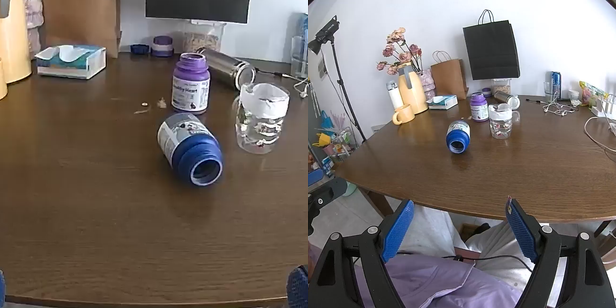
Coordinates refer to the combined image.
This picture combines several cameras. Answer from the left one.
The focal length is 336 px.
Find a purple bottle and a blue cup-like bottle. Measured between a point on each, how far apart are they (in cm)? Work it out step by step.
Purple bottle: at (191, 90), depth ≈ 54.1 cm
Blue cup-like bottle: at (191, 154), depth ≈ 37.3 cm
Offset in the image plane ≈ 11.8 cm
Depth offset = 54.1 − 37.3 = 16.8 cm
Distance = √(offset in the image plane² + depth offset²) = √(11.8² + 16.8²) = 20.5 cm
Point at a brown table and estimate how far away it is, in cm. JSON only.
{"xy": [66, 215], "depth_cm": 34.9}
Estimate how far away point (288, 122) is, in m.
0.56
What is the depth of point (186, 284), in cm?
27.9
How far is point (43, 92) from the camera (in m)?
0.64
